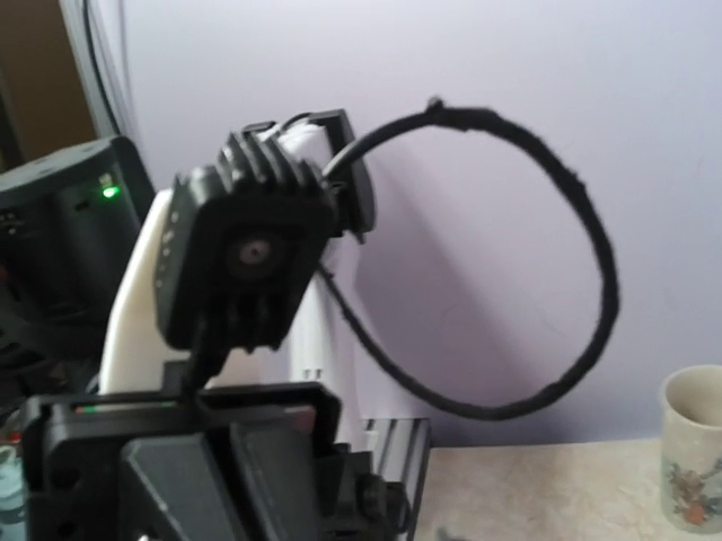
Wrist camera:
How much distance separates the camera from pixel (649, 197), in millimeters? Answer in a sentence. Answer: The picture puts pixel (649, 197) at a depth of 536 millimeters.
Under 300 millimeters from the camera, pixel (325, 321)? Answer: no
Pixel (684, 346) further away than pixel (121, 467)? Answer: yes
